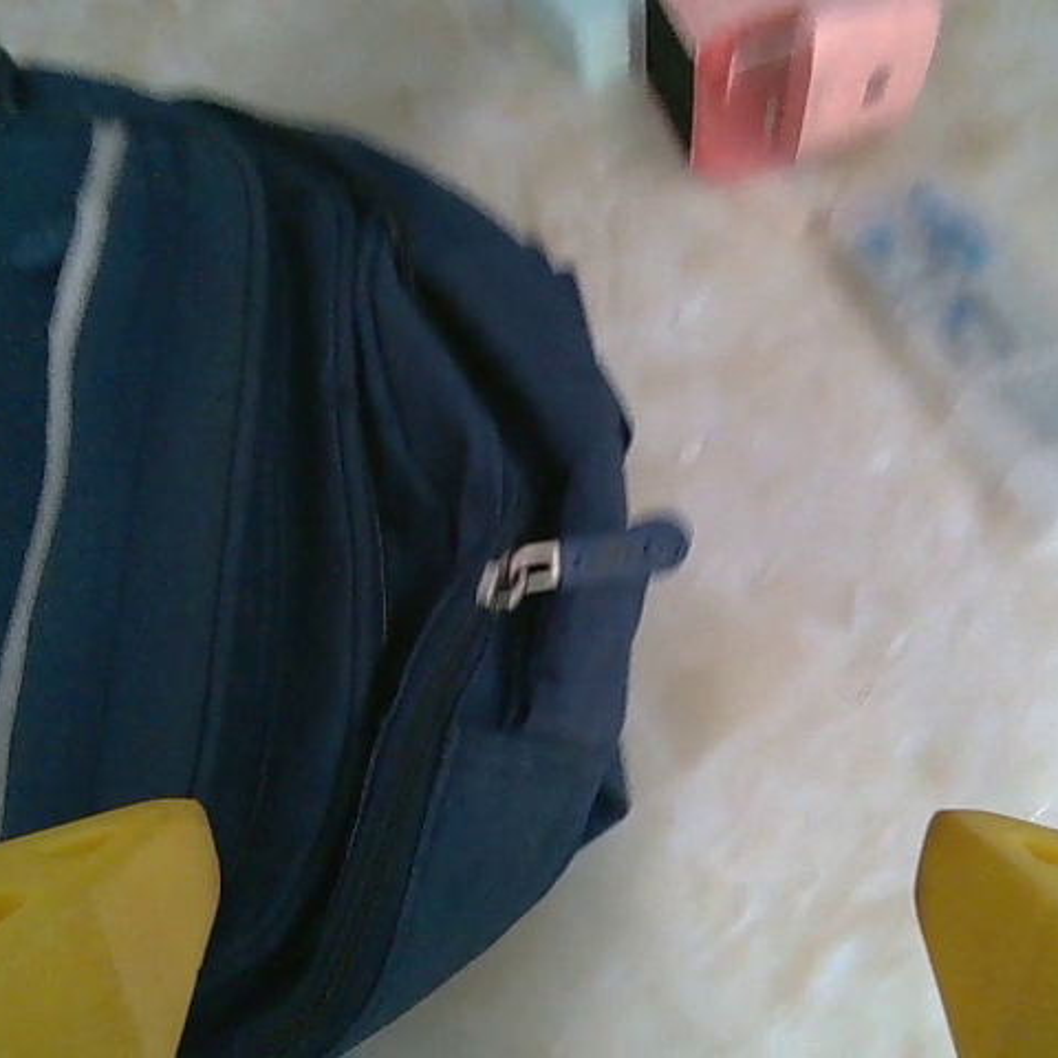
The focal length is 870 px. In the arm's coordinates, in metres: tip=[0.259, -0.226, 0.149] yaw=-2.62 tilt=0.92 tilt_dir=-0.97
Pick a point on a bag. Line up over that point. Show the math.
Bag: pixel (201, 510)
Spot straight below the gripper: (617, 915)
Error right in the picture ≈ -0.092 m
Error up in the picture ≈ 0.083 m
Picture right, in the arm's axes = (cos(yaw), sin(yaw)) = (cos(-2.62), sin(-2.62)) = (-0.867, -0.498)
Picture up, in the arm's axes = (-sin(yaw), cos(yaw)) = (0.498, -0.867)
Move = error right * picture right + error up * picture up = -0.092 * (-0.867, -0.498) + 0.083 * (0.498, -0.867) = (0.121, -0.026) m
Target = tip + move = (0.259, -0.226) + (0.121, -0.026) = (0.380, -0.252) m
Length of the move = sqrt(0.121^2 + (-0.026)^2) = 0.124 m
Lined up before the move (within 0.02 m)? 0.124 >= 0.02, so no
